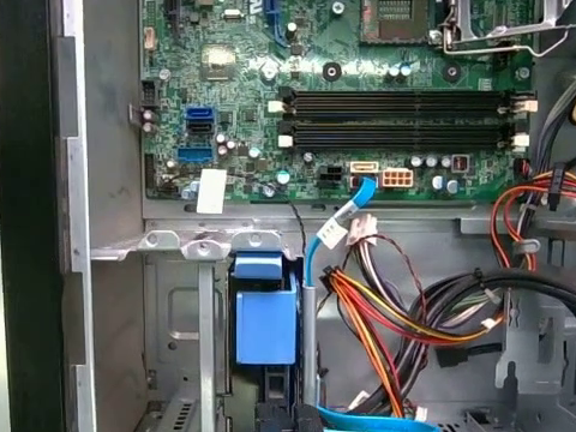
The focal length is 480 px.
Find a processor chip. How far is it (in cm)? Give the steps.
Location: (395, 1)
Edge pixels: (363, 9), (429, 11)
Span in the image = √((429 − 363)² + (11 − 9)²) = 66 px
Real span ≈ 4.0 cm
Depth = focal length × real span ÷ span in the image = 480 × 4.0 ÷ 66 = 29.1 cm
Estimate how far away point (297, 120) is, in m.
0.294
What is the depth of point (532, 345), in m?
0.264
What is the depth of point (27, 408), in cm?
15.5
